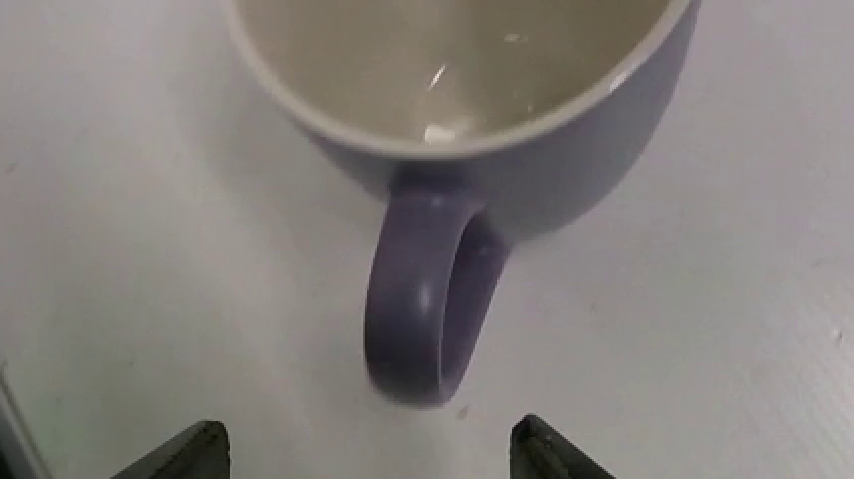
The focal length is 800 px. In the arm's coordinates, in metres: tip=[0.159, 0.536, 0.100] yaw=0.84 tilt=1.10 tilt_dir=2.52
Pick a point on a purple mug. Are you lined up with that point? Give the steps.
Purple mug: at (496, 39)
Spot straight below the gripper: (432, 460)
Gap right in the picture ~ 0.024 m
Gap up in the picture ~ 0.108 m
Picture right, in the arm's axes = (cos(yaw), sin(yaw)) = (cos(0.84), sin(0.84)) = (0.667, 0.745)
Picture up, in the arm's axes = (-sin(yaw), cos(yaw)) = (-0.745, 0.667)
Move = gap right * picture right + gap up * picture up = 0.024 * (0.667, 0.745) + 0.108 * (-0.745, 0.667) = (-0.064, 0.090) m
Target = tip + move = (0.159, 0.536) + (-0.064, 0.090) = (0.095, 0.626) m
Distance to move = sqrt((-0.064)**2 + 0.090**2) = 0.110 m
Lined up (within 0.02 m)? 0.110 >= 0.02, so no
